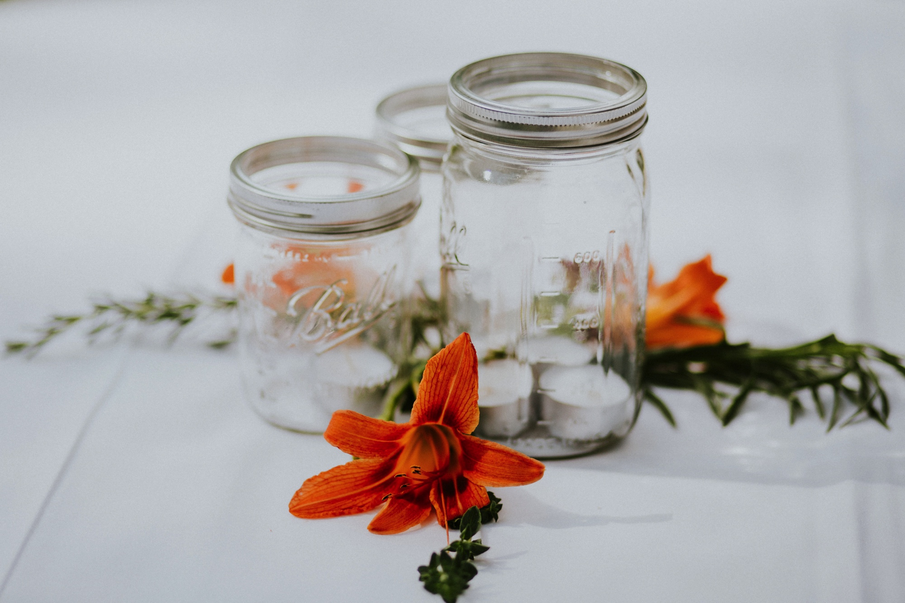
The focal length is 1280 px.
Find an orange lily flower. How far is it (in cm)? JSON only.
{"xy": [417, 454], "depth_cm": 55.3}
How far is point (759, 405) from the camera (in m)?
0.66
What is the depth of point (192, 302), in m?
0.73
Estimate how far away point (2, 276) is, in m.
0.76
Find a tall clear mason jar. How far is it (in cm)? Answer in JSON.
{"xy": [549, 245], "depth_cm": 57.4}
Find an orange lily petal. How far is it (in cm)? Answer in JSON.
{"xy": [450, 387], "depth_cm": 53.8}
